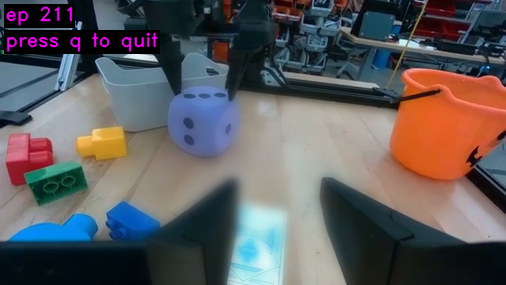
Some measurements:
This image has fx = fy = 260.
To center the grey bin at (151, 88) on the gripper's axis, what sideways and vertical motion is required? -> Left 0.161 m and up 0.001 m.
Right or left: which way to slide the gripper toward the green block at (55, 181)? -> Left.
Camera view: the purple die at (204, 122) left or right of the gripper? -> Left.
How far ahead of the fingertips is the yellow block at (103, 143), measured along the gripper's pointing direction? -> About 0.212 m.
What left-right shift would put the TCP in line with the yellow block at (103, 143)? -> Left 0.205 m.
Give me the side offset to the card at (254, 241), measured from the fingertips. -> Left 0.010 m.
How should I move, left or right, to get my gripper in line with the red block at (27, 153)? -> Left.
